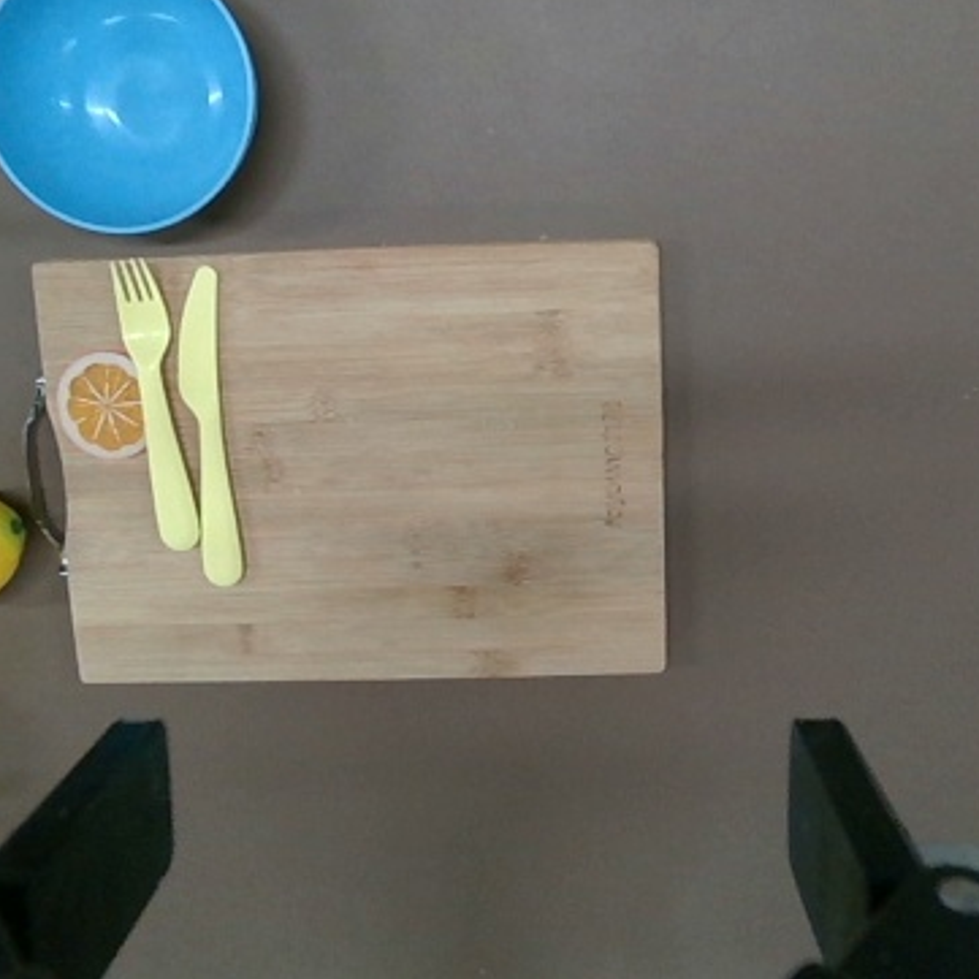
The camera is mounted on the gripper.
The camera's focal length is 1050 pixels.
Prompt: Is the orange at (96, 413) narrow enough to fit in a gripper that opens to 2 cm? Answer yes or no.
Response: No.

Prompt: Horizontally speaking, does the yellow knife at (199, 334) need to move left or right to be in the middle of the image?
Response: right

